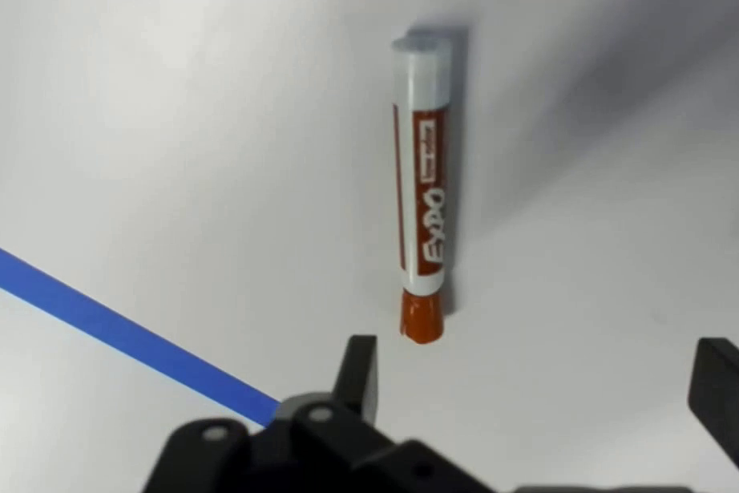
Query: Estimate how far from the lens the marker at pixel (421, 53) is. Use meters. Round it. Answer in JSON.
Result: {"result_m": 0.18}
